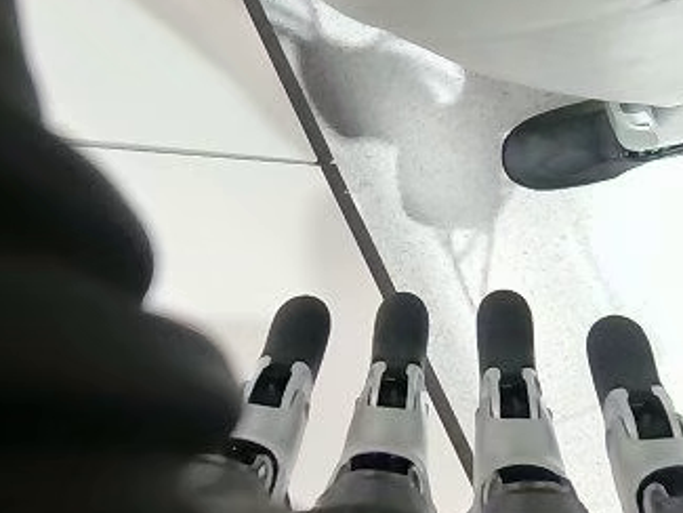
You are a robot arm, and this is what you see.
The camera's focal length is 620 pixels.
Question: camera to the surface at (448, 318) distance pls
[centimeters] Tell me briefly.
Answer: The depth of the surface at (448, 318) is 53.5 centimeters.

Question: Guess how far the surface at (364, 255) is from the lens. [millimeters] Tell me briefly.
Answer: The range from the camera to the surface at (364, 255) is 491 millimeters.

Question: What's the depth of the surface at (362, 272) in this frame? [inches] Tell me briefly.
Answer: The surface at (362, 272) has a depth from the camera of 18.4 inches.

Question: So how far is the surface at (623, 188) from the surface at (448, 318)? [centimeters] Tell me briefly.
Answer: Taking depth into account, the surface at (623, 188) and the surface at (448, 318) are 17.6 centimeters apart.

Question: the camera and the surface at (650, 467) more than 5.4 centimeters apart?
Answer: Yes.

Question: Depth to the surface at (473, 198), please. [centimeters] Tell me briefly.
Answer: From where the picture was taken, the surface at (473, 198) is about 52.7 centimeters away.

